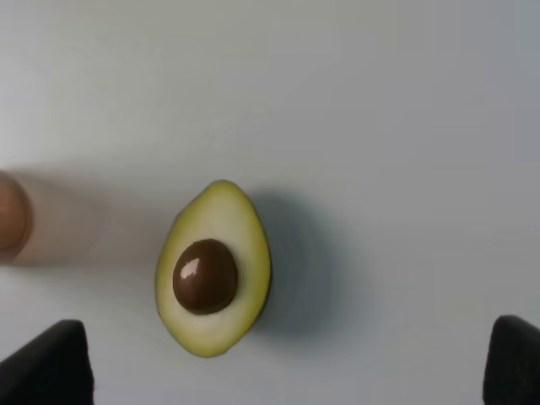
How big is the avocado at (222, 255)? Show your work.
True size ~ 8.5 cm
Edge pixels: (181, 344), (248, 199)
Size in the image = sqrt((248 - 181)**2 + (344 - 199)**2) = 160 px
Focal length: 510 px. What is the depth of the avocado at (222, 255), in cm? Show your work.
Depth = focal length * true size / size in the image = 510 * 8.5 / 160 = 27.1 cm
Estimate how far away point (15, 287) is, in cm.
32.5
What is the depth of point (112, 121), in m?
0.315
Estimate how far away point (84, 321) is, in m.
0.321
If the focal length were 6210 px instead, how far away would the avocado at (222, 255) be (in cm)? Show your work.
Depth = focal length * true size / size in the image = 6210 * 8.5 / 160 = 329.9 cm
